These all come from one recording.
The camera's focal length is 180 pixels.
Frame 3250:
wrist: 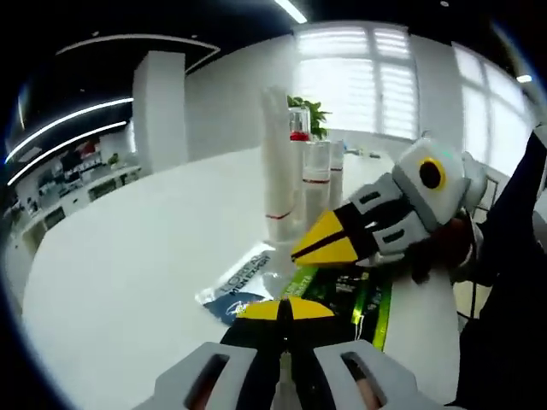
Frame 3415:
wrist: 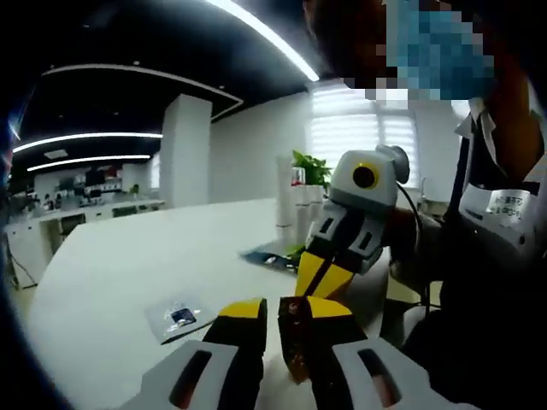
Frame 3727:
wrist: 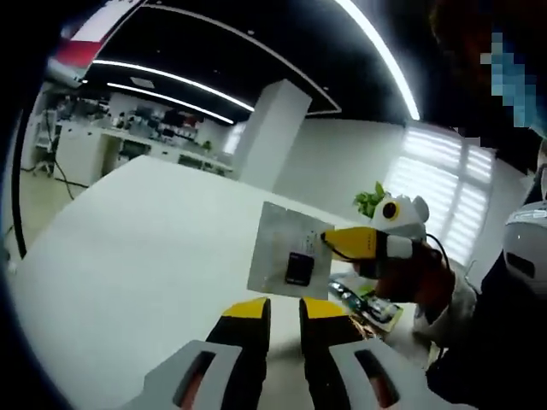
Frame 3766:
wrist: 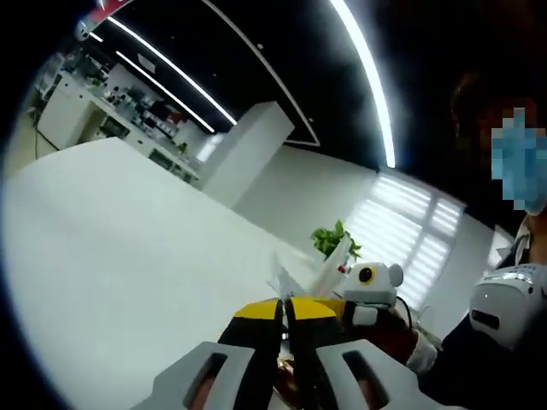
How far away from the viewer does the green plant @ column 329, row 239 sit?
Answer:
roughly 45.3 inches
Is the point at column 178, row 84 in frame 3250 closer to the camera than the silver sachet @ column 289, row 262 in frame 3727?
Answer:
no
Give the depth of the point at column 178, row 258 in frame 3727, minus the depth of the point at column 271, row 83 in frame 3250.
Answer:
-77.3 inches
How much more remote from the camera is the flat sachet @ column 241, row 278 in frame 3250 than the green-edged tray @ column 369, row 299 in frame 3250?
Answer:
roughly 1.5 inches
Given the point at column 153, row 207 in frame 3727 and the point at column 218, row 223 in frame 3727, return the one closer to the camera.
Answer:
the point at column 153, row 207 in frame 3727
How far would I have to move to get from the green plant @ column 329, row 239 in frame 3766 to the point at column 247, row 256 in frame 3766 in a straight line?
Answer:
roughly 30.5 inches
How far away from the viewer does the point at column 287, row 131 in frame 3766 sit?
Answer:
roughly 122.7 inches
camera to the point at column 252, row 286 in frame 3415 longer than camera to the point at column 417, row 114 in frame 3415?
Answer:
no
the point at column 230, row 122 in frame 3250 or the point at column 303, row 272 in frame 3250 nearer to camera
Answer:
the point at column 303, row 272 in frame 3250
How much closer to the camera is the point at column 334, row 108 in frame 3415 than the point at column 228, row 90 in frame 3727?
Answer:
46.9 inches
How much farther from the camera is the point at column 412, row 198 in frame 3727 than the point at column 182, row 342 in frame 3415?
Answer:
76.8 inches
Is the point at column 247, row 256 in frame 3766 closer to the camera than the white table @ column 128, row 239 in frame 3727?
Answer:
no
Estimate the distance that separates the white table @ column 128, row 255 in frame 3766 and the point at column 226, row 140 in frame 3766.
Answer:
roughly 126.4 inches
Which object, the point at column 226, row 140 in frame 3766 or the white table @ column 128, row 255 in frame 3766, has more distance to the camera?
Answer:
the point at column 226, row 140 in frame 3766
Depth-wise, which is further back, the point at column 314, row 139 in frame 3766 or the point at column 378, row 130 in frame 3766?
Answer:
the point at column 314, row 139 in frame 3766
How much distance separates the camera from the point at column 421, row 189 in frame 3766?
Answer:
roughly 87.6 inches
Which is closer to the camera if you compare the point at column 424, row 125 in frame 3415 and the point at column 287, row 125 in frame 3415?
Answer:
the point at column 424, row 125 in frame 3415
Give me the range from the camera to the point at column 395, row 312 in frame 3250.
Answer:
roughly 4.9 inches
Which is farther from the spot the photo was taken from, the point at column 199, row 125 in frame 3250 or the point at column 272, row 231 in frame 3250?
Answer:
the point at column 199, row 125 in frame 3250
